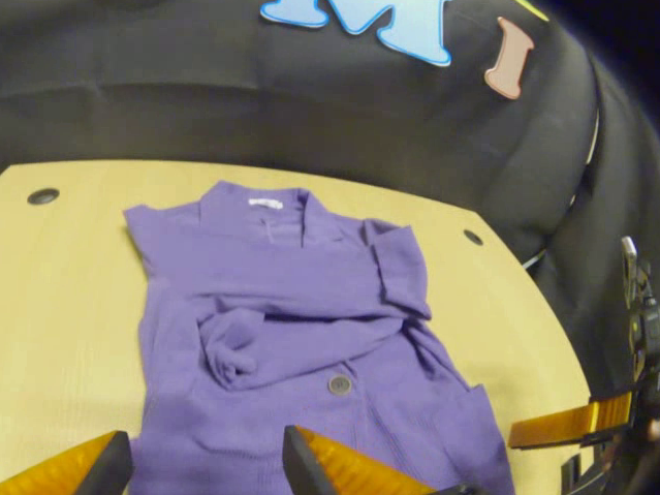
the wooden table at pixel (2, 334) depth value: 19.3 cm
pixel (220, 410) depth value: 23.0 cm
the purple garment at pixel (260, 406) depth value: 24.8 cm
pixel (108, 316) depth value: 26.7 cm
